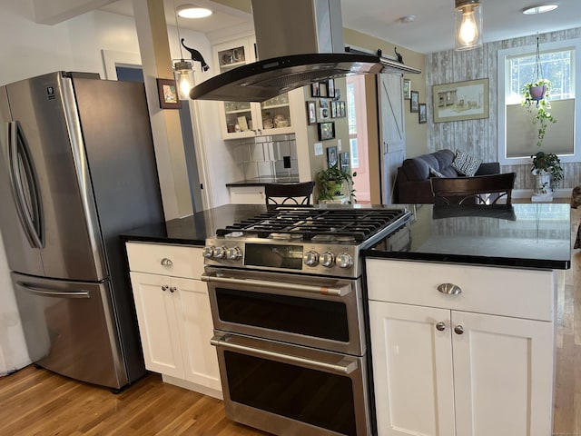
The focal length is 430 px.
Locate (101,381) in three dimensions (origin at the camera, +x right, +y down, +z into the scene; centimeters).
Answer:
(-110, 95, 250)

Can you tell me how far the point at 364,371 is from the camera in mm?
1678

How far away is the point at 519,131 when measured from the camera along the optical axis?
23.3ft

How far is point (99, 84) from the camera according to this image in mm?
2328

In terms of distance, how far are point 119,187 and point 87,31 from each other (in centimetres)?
155

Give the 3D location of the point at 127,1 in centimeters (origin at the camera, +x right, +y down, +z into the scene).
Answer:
(-120, -159, 316)

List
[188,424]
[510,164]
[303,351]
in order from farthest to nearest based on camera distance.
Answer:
[510,164] → [188,424] → [303,351]

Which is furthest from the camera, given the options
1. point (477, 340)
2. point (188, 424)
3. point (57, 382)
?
point (57, 382)

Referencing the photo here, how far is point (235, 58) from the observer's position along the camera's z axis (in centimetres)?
441

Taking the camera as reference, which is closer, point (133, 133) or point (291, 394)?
point (291, 394)

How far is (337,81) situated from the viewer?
4898 mm

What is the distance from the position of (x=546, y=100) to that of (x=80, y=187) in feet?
23.3

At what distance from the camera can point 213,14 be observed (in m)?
3.73

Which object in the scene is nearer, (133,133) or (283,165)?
(133,133)

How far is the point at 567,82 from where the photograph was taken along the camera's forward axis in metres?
6.68

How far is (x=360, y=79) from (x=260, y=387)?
6.16 meters

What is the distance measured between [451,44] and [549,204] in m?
5.36

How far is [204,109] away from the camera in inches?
176

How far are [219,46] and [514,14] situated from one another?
352 cm

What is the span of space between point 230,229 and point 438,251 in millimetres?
925

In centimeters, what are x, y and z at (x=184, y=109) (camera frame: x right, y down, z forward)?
(-107, -110, 435)

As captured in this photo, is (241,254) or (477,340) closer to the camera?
(477,340)

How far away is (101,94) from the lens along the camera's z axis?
2336 mm
